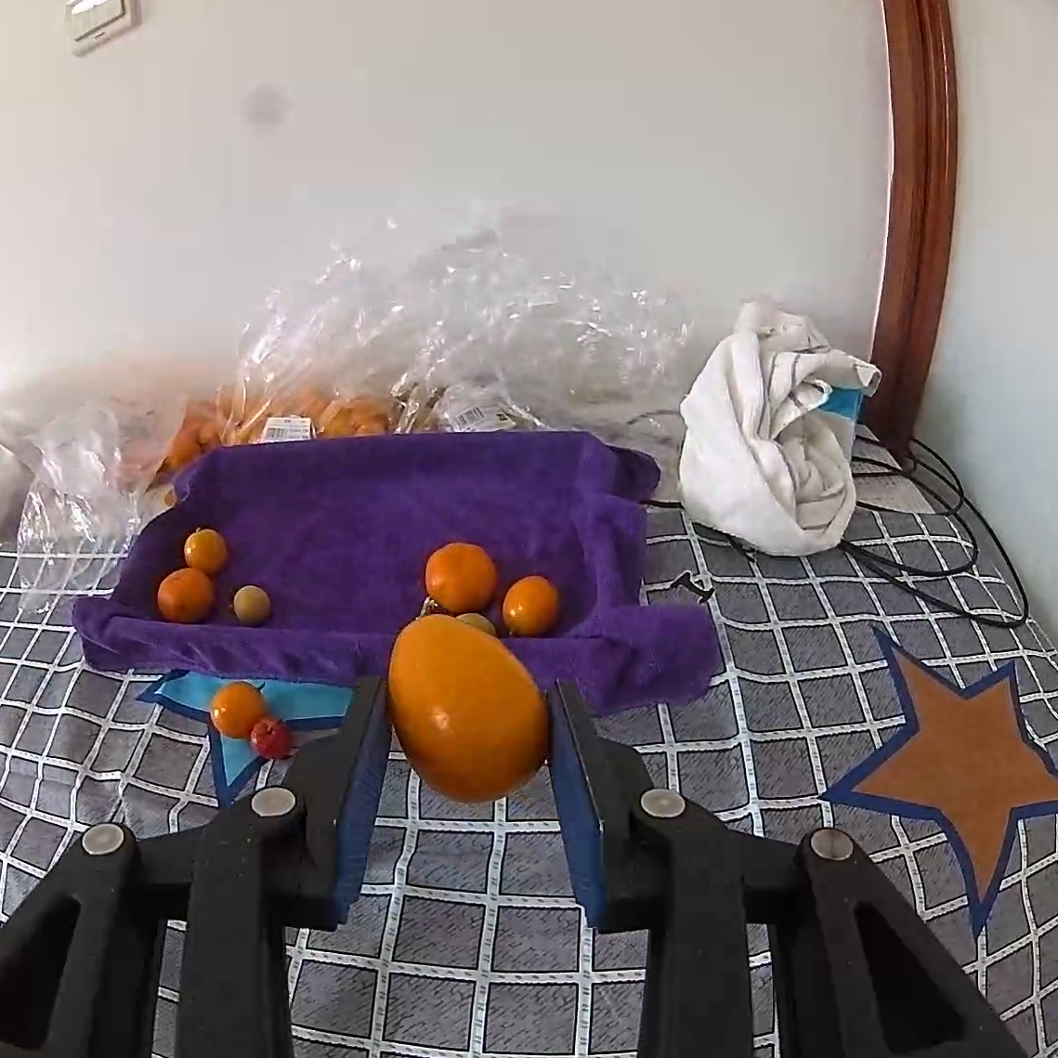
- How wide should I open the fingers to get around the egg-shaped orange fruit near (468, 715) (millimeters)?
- 29 mm
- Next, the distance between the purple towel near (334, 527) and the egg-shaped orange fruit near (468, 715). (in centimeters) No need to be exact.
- 34 cm
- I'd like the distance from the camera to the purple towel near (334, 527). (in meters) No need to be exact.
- 0.42 m
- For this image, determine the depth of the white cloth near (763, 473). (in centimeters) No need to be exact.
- 33 cm
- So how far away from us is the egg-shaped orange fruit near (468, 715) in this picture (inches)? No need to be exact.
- 4 in
